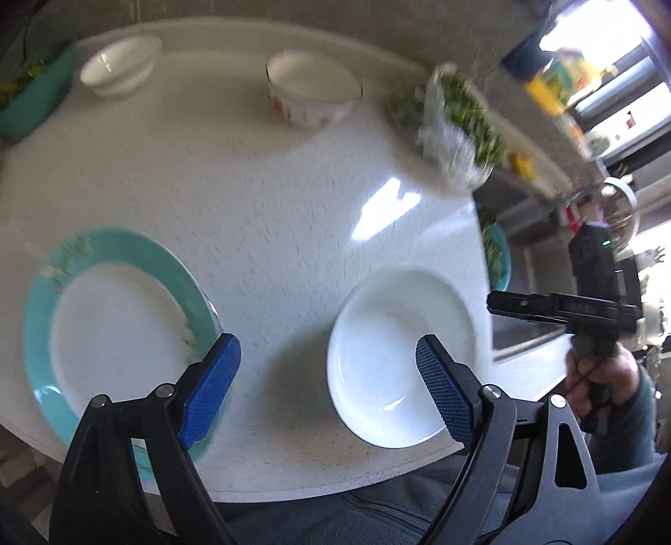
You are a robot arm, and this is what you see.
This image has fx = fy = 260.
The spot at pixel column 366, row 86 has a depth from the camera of 0.374 m.
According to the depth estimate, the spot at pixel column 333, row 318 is 0.262 m from the camera.
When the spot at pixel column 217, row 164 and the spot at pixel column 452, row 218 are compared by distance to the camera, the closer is the spot at pixel column 217, row 164.
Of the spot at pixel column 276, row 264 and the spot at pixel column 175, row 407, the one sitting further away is the spot at pixel column 276, row 264.
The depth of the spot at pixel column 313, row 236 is 0.272 m.
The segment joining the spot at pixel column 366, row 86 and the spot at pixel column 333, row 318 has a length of 0.400 m.
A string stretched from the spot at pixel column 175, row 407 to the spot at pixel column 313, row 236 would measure 0.227 m.
